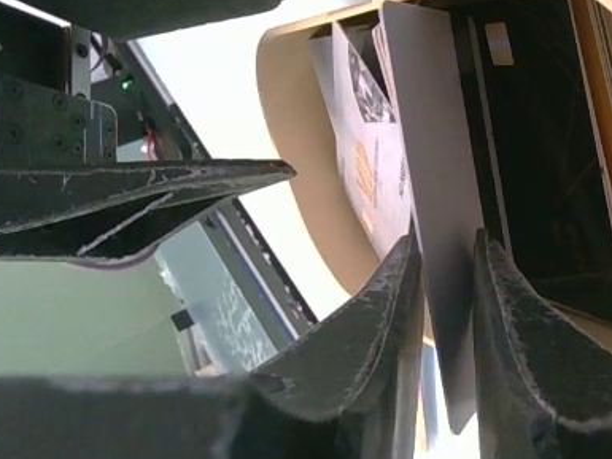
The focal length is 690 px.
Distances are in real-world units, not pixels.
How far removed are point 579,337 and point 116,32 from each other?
0.24 meters

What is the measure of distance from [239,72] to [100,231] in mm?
184

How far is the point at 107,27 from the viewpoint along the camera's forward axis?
0.27 metres

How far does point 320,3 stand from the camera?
277 millimetres

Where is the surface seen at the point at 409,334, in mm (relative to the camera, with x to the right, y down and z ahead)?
(14, 14, 92)

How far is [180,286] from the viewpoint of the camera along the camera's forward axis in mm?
1034

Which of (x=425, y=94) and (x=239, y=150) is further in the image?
(x=239, y=150)

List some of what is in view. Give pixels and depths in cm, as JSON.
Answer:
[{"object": "dark-faced card", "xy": [552, 154], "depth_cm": 16.4}]

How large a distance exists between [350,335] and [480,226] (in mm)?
71

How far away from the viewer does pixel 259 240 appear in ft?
1.75

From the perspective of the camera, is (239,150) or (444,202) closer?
(444,202)

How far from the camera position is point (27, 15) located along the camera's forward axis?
0.891 feet

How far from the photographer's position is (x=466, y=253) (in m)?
0.14

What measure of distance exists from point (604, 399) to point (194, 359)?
1088 millimetres

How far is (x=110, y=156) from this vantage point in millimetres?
282

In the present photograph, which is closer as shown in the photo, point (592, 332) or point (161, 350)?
point (592, 332)

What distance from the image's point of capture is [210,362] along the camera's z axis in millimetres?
1082

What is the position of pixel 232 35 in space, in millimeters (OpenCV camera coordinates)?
(-40, -109, 392)
